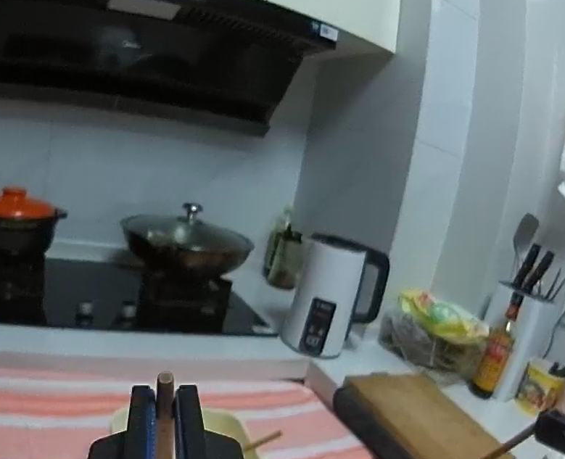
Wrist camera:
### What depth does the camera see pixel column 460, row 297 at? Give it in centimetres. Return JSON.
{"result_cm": 110.9}

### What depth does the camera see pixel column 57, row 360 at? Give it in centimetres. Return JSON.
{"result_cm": 65.4}

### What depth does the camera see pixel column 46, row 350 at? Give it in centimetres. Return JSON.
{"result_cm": 65.4}

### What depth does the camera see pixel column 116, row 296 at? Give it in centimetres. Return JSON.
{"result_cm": 97.4}

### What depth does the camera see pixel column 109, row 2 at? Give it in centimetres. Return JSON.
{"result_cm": 86.1}

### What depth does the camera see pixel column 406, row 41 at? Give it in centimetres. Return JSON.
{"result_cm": 108.2}

